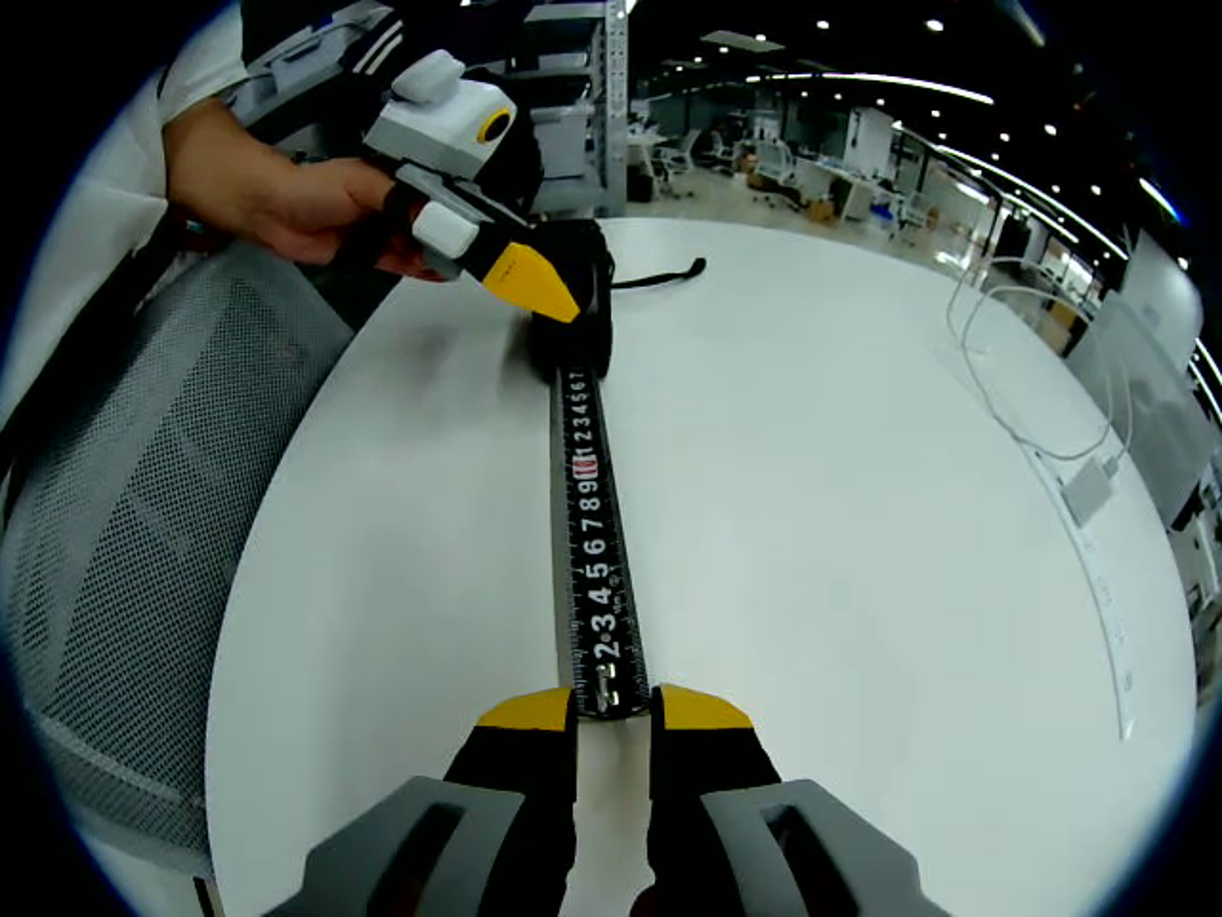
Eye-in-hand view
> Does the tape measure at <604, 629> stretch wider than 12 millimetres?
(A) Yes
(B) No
A
